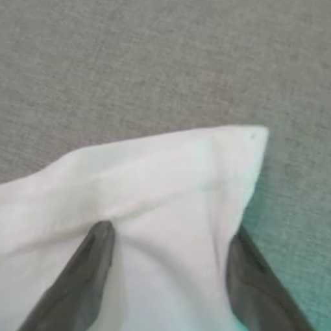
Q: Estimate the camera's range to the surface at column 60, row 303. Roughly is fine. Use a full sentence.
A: The z-distance from the camera to the surface at column 60, row 303 is 73 mm.
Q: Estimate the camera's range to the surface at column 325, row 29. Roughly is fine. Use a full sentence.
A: The z-distance from the camera to the surface at column 325, row 29 is 137 mm.
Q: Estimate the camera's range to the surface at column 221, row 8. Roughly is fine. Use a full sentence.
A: The z-distance from the camera to the surface at column 221, row 8 is 145 mm.
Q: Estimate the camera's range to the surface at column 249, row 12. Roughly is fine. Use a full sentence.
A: The z-distance from the camera to the surface at column 249, row 12 is 143 mm.
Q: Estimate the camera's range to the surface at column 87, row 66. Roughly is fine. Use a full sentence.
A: The z-distance from the camera to the surface at column 87, row 66 is 136 mm.
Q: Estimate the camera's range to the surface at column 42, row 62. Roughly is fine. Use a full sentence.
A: The z-distance from the camera to the surface at column 42, row 62 is 138 mm.
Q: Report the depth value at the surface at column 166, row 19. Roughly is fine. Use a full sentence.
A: The depth of the surface at column 166, row 19 is 144 mm.
